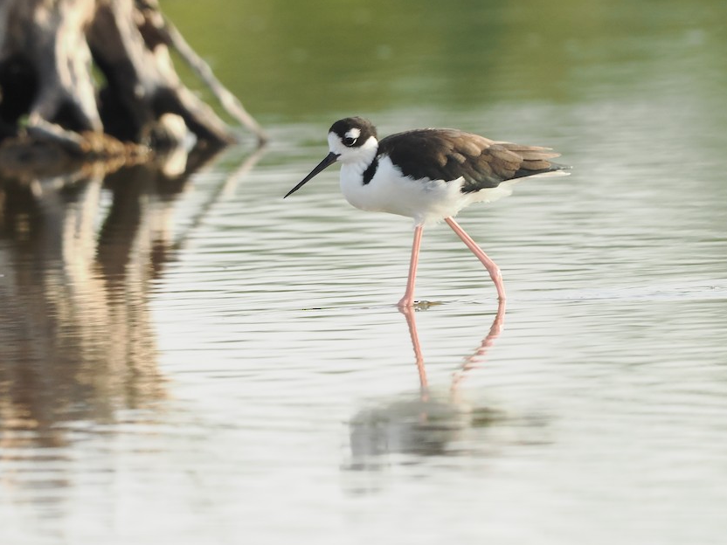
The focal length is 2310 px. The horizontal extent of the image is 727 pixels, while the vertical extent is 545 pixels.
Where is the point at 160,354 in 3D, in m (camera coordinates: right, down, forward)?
(-0.90, 0.36, 10.20)

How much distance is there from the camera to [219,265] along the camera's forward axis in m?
13.1

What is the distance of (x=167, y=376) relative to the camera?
965 centimetres

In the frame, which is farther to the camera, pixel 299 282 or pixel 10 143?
pixel 10 143

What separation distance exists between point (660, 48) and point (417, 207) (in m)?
16.5

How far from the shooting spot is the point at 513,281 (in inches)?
467

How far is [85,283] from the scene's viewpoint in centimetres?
1261

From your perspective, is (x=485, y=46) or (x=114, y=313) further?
(x=485, y=46)

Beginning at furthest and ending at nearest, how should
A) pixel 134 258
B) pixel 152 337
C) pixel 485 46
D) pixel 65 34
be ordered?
pixel 485 46, pixel 65 34, pixel 134 258, pixel 152 337

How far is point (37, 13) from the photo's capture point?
19.0 meters

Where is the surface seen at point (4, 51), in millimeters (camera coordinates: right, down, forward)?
(-3000, -1845, 19295)

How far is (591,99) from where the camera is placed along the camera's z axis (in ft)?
73.1

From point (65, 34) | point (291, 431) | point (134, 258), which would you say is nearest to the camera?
point (291, 431)

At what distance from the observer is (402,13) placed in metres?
33.1

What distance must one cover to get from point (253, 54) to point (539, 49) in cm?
360

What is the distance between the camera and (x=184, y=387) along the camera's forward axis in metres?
9.41

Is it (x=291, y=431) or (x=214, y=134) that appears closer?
(x=291, y=431)

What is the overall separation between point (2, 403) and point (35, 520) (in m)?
1.97

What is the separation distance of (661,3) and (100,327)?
23.4 m

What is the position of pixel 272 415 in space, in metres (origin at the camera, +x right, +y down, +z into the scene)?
(-0.35, 0.54, 8.75)

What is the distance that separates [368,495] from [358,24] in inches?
992

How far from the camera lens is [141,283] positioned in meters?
12.5

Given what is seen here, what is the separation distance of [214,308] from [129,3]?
28.5 feet
